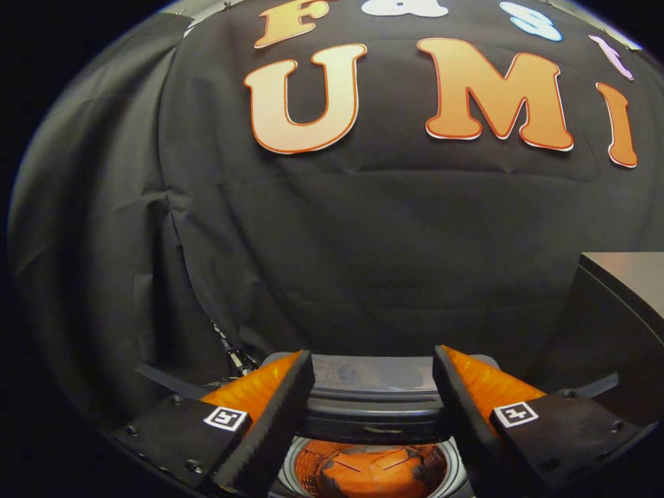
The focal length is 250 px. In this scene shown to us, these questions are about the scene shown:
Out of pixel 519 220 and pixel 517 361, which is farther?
pixel 517 361

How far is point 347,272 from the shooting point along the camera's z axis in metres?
0.63

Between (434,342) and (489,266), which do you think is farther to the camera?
(434,342)

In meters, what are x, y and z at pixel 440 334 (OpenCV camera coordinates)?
(0.302, 0.284, 0.628)

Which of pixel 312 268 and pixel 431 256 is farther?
pixel 312 268

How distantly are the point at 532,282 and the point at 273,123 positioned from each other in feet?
2.67

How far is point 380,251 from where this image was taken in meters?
0.58

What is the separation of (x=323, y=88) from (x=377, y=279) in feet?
1.81

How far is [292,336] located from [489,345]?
638 mm

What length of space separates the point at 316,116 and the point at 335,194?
8.57 inches

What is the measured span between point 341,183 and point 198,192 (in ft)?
1.36

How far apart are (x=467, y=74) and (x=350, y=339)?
0.88 meters

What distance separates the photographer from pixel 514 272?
0.50m

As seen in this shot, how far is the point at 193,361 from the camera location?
704 millimetres

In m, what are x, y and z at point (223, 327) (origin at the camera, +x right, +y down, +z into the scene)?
(-0.375, 0.294, 0.744)

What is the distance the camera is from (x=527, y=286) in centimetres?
50.1

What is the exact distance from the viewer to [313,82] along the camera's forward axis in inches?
18.12

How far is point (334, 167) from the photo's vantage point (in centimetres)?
53.5

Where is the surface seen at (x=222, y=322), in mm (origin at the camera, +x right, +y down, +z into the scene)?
(-373, 274, 739)

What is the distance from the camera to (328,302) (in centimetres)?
68.5

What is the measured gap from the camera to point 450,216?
1.641 feet
